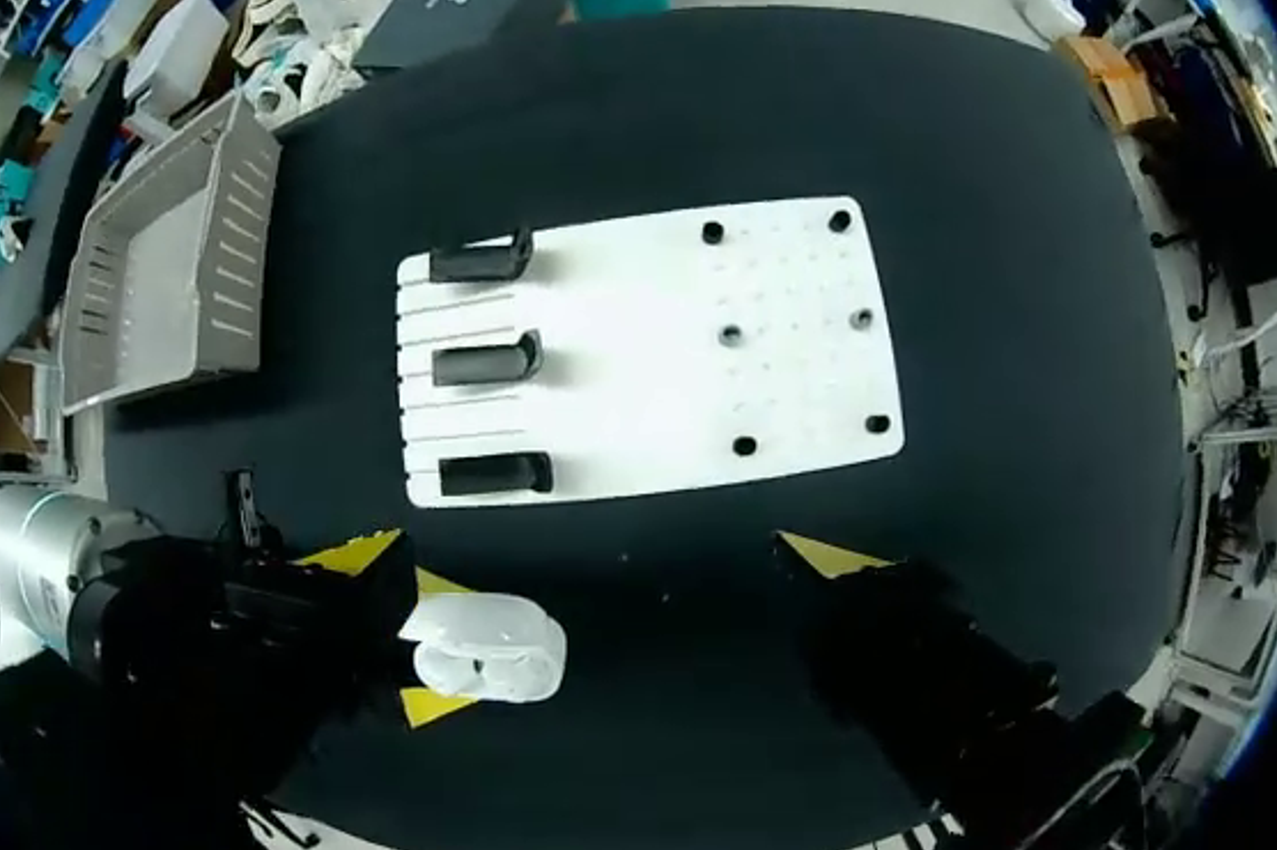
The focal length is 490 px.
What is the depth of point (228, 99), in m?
0.281
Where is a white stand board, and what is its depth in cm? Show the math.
Location: (733, 359)
Edge pixels: (626, 220), (660, 491)
Span in pixels = √((660 − 626)² + (491 − 220)²) = 273 px
Physical span ≈ 15.7 cm
Depth = focal length × physical span ÷ span in pixels = 490 × 15.7 ÷ 273 = 28.2 cm
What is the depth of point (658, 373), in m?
0.265
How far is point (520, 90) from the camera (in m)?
0.316
